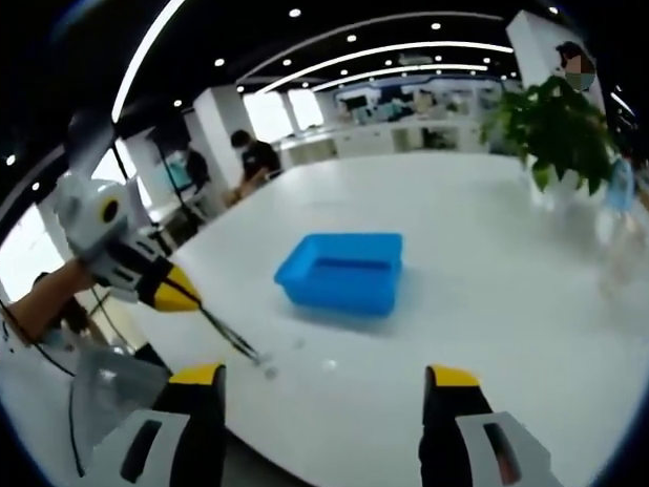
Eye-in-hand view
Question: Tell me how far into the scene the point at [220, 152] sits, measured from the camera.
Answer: It's 3404 mm away.

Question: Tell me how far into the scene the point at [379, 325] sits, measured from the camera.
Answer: It's 264 mm away.

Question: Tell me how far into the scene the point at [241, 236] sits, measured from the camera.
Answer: It's 632 mm away.

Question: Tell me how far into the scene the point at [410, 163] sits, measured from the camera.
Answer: It's 813 mm away.

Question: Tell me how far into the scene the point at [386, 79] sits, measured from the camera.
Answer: It's 4072 mm away.

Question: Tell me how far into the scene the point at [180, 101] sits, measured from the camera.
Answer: It's 2646 mm away.

